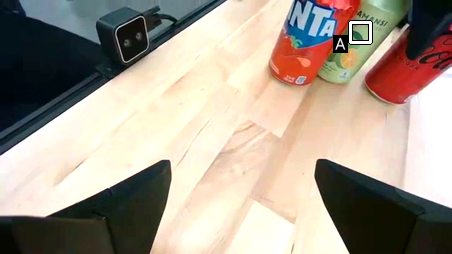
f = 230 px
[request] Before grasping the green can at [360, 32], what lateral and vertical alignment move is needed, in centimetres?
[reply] 13.9cm to the right, then 6.8cm up
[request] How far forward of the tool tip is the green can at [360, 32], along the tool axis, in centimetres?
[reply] 17.5cm
